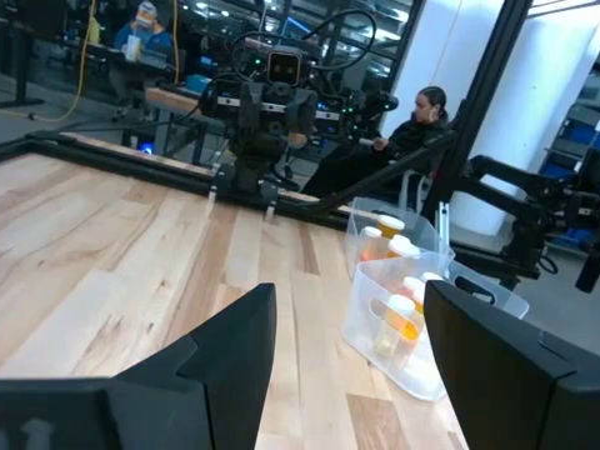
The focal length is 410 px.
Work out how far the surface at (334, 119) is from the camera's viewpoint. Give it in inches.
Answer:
22.8 inches
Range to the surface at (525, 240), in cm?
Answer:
83.5 centimeters
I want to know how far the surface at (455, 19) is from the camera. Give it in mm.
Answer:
3498 millimeters
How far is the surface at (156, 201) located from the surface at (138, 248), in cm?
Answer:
16.8 centimeters
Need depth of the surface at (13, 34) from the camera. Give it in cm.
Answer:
403.8 centimeters
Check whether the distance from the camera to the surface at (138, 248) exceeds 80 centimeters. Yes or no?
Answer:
No
